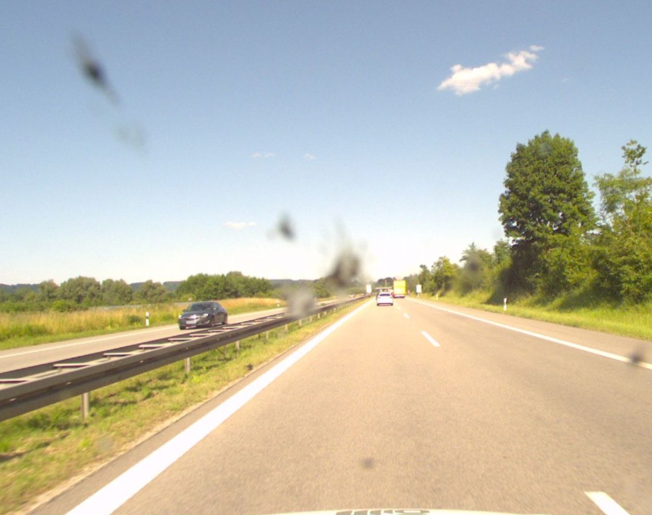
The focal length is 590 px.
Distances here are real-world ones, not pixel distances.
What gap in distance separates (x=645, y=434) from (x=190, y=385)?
6627 mm

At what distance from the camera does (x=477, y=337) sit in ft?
59.4

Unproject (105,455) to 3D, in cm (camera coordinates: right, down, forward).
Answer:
(-204, 184, 560)

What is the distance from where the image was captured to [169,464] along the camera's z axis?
17.2 feet

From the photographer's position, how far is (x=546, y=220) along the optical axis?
1728 inches

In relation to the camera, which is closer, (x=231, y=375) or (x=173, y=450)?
(x=173, y=450)

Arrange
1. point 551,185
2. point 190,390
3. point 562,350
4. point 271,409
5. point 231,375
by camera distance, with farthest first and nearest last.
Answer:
point 551,185 > point 562,350 > point 231,375 > point 190,390 > point 271,409

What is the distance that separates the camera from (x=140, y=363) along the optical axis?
28.1ft

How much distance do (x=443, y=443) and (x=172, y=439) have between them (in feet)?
9.12

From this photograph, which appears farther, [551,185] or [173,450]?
[551,185]

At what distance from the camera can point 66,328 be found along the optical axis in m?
37.4

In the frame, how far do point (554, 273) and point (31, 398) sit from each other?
39.0m

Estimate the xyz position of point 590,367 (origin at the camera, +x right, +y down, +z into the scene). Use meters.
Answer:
(5.04, 2.07, 10.63)

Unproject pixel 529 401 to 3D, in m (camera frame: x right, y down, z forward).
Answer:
(2.73, 1.90, 7.50)

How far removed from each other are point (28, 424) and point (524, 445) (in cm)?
551

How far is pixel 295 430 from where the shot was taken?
21.0ft

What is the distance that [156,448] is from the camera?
227 inches

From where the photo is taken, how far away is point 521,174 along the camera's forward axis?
4554 cm

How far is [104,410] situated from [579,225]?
43325mm

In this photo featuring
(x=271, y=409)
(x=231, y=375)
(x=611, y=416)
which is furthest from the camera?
(x=231, y=375)

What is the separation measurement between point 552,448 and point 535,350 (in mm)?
9020

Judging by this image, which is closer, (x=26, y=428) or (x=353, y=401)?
(x=26, y=428)

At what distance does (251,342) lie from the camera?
1647 cm
